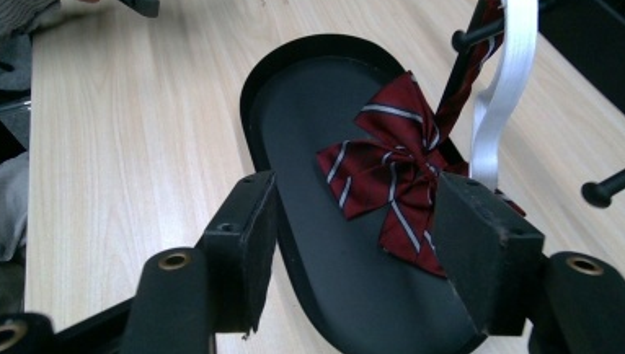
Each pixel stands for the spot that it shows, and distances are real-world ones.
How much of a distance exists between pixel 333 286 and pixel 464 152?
0.17 metres

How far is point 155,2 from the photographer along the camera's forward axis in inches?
12.30

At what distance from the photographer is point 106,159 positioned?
0.33 m

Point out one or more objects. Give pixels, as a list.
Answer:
- dark red striped bow tie (390, 170)

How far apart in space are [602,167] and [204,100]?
0.37 meters

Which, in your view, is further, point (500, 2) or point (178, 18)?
point (178, 18)

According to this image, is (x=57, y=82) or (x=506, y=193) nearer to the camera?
(x=506, y=193)

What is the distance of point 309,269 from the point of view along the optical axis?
273mm

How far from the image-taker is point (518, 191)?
29.3 cm

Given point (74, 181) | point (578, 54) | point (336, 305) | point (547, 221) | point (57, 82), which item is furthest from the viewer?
point (57, 82)

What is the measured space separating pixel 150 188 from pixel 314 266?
159 mm

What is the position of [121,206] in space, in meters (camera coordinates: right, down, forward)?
(-0.163, 0.025, 0.307)

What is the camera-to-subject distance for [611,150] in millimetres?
305

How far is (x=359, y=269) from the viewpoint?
0.27 metres

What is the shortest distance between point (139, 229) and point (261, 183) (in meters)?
0.24

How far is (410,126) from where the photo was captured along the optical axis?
246 mm

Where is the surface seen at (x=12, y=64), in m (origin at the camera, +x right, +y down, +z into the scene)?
(-1.104, -0.415, 1.317)

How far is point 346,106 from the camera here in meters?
0.34
